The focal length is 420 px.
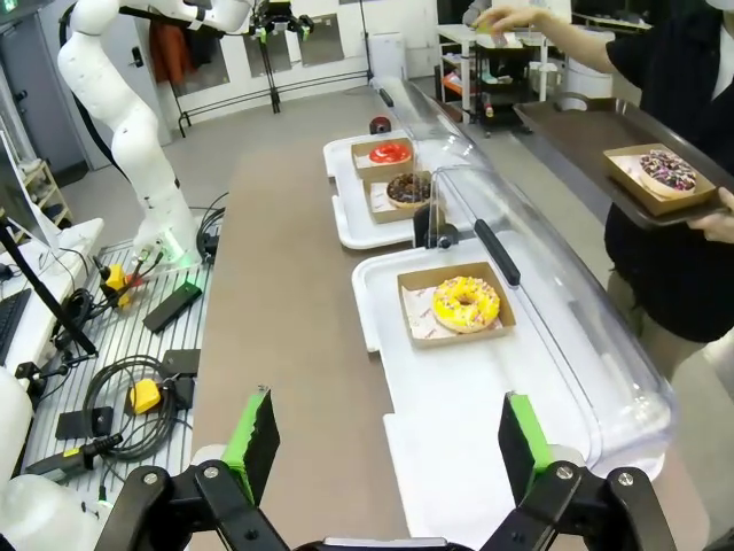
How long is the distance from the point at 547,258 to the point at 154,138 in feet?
2.764

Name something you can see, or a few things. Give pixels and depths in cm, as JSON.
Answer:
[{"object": "yellow donut", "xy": [467, 303], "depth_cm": 57.8}]

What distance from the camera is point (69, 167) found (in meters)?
3.651

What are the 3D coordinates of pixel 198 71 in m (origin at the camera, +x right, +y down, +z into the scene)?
(-1.739, -2.198, 3.650)

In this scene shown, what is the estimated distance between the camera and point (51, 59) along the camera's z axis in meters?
2.817

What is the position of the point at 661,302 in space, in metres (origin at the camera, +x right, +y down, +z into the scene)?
(0.525, 0.031, 0.614)

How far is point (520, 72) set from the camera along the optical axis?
2819 millimetres

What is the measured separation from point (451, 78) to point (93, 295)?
3195 mm

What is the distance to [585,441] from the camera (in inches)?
16.27

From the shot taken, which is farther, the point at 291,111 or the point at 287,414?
the point at 291,111

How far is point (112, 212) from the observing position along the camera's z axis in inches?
113.06

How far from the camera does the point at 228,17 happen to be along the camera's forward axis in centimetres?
88.1

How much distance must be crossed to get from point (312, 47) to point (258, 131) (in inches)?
44.69

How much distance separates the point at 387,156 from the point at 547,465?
86.2 centimetres

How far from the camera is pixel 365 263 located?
0.658m

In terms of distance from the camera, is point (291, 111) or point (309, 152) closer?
point (309, 152)

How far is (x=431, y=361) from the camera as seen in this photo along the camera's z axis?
0.533 metres
